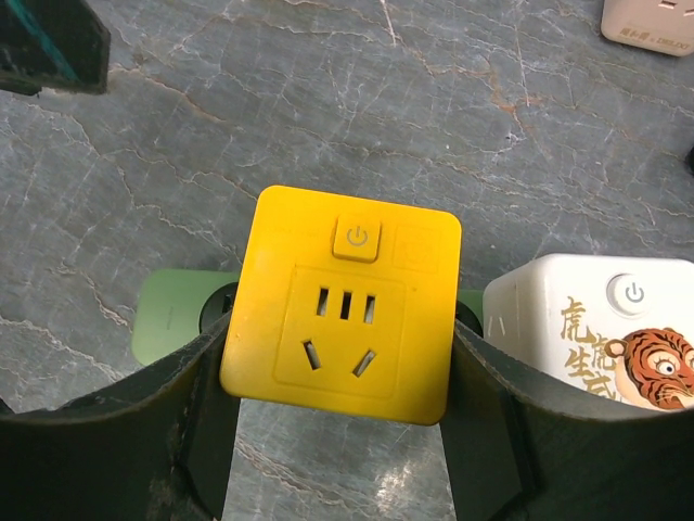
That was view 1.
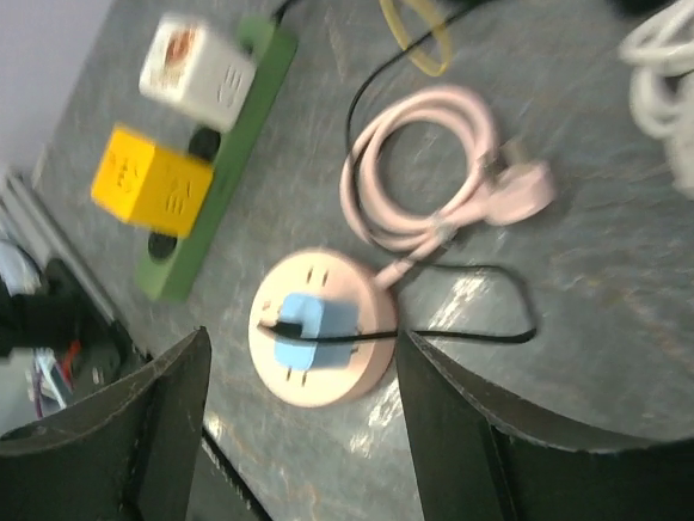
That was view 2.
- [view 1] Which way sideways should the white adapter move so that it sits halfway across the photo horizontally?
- Left.
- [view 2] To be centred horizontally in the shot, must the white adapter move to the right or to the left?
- Right.
